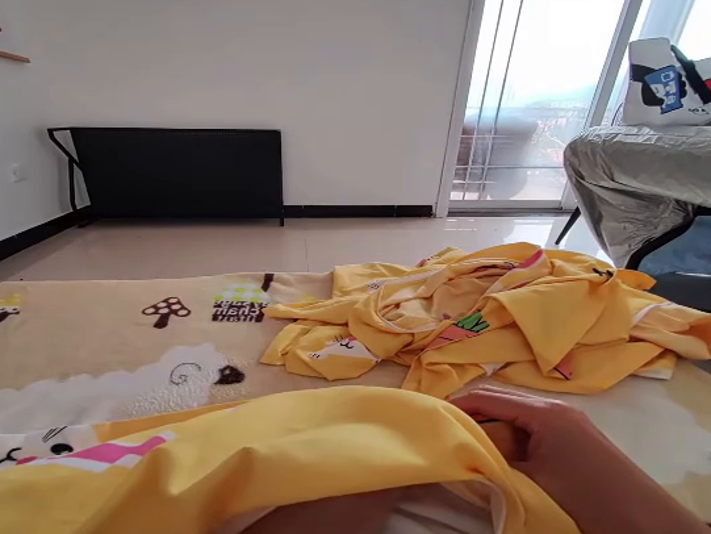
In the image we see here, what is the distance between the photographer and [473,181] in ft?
10.546

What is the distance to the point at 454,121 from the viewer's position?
7.999 feet

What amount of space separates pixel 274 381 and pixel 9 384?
1.170 ft

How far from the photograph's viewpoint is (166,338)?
2.154 ft

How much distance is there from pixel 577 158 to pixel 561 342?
1.212 m

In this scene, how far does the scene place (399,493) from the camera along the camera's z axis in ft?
0.777

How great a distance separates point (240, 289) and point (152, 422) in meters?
0.497

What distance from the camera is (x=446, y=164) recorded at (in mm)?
2634

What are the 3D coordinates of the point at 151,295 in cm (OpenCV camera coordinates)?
(-40.3, 7.5, 80.5)

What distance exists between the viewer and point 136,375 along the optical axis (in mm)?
562

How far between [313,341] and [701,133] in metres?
1.161

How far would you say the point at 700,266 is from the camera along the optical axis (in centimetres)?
198.2

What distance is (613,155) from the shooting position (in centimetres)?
133.2

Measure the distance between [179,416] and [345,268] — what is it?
0.579 metres

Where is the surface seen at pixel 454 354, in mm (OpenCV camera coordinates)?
(129, 153, 573)

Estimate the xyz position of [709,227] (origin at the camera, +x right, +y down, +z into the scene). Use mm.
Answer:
(1472, -223, 1874)

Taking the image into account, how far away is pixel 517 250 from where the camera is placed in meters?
0.771
